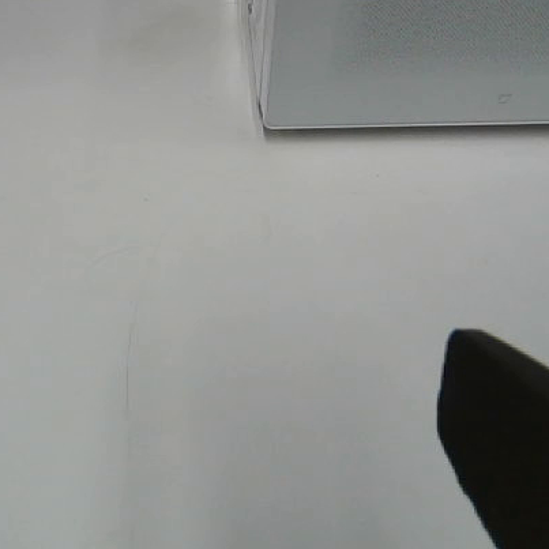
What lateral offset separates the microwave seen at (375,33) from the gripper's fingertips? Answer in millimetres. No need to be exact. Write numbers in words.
Right by one hundred forty-one millimetres.
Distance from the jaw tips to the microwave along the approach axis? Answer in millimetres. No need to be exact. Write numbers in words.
Three hundred eighty-six millimetres.
